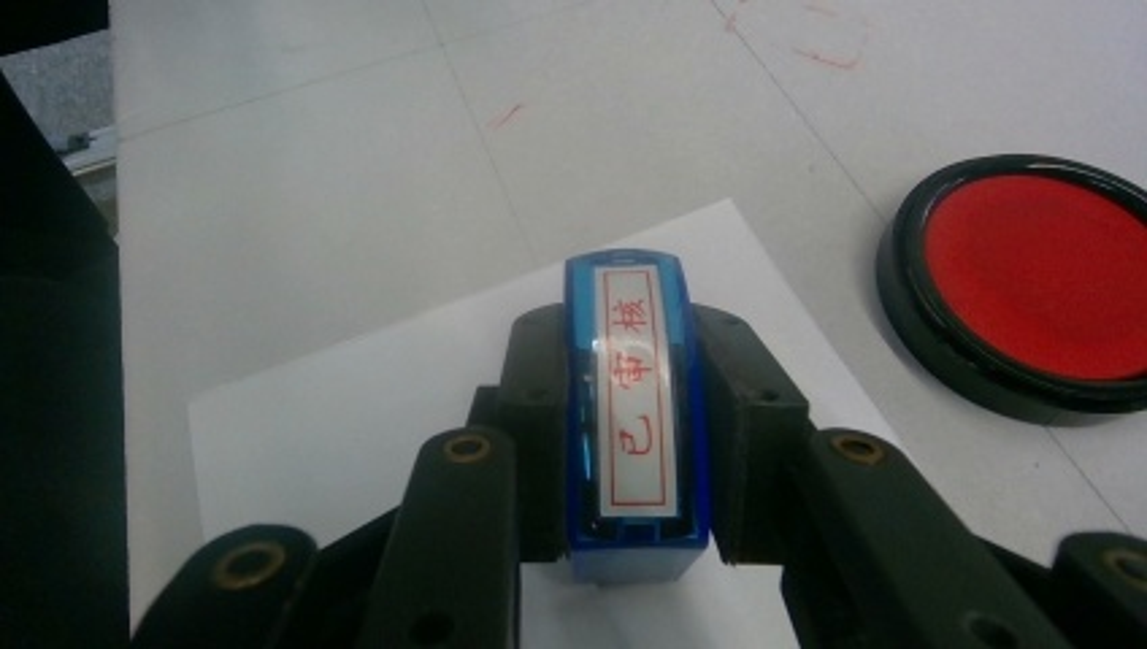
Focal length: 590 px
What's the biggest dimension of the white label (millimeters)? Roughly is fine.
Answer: 38 millimeters
